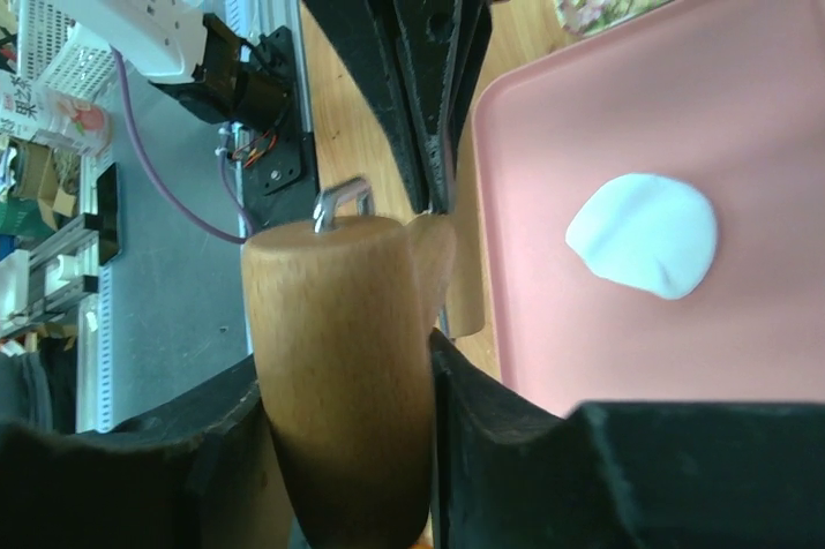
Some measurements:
Measured across, the dough comes to 8.6 centimetres.
In camera coordinates, the dough has a depth of 32.3 centimetres.
From the viewpoint of this photo, the rolling pin @ (346,276) is 7.8 centimetres away.
The estimated distance from the pink tray @ (703,97) to the dough @ (642,233) is 9.5 centimetres.
The pink tray is at a depth of 31.5 centimetres.
